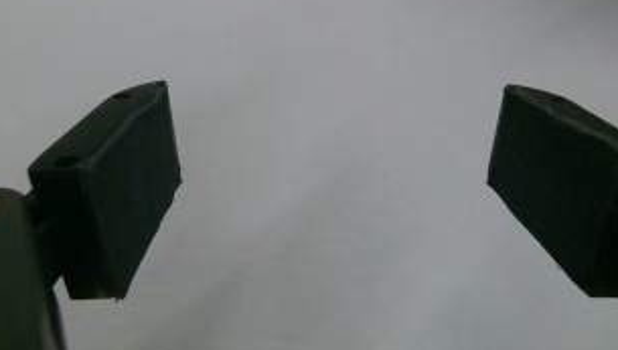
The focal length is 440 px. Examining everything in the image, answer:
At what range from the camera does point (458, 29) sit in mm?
236

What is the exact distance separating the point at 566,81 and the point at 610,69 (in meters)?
0.04

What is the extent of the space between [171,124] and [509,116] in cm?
7.9

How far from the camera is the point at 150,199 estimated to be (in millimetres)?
94

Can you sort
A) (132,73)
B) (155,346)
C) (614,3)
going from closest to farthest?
(155,346) → (132,73) → (614,3)

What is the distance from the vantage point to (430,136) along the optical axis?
0.19 m

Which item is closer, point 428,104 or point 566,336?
point 566,336

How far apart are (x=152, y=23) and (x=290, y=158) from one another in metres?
0.10

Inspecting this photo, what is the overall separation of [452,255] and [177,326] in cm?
9.8

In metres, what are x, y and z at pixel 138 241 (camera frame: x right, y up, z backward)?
(-0.034, -0.013, -0.089)

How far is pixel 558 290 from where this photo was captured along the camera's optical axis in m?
0.16

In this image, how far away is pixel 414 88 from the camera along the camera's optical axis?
206 mm

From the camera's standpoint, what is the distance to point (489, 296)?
0.16 metres

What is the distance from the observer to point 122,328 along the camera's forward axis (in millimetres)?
133

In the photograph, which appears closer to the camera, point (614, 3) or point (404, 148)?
point (404, 148)

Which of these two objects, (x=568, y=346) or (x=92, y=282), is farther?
(x=568, y=346)

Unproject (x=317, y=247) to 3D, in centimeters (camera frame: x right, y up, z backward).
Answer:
(0.3, -2.6, -15.6)

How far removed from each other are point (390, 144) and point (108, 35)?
0.444 ft

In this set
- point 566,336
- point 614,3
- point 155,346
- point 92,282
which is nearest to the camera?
point 92,282

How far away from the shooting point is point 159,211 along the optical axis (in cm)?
9.8

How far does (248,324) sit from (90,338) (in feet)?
0.15

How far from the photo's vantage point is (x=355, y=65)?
0.684ft

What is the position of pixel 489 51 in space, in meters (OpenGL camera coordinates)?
(0.096, 0.066, -0.230)
